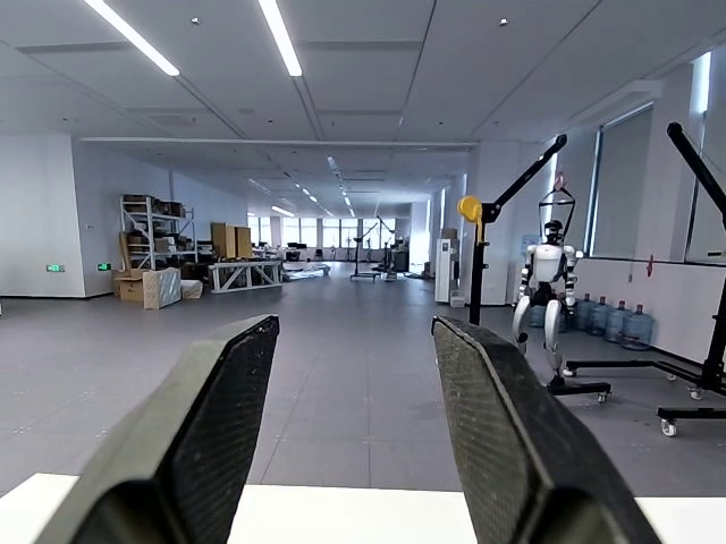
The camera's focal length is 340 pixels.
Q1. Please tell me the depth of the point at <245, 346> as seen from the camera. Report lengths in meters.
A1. 0.077 metres

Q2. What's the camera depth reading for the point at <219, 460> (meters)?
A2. 0.065 metres

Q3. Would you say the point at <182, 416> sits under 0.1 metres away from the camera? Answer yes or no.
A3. yes

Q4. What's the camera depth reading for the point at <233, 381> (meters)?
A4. 0.071 metres

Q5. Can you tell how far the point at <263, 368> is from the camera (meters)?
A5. 0.088 metres

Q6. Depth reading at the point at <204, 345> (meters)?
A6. 0.072 metres

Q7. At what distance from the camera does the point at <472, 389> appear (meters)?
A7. 0.073 metres

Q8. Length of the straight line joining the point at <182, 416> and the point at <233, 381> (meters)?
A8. 0.015 metres

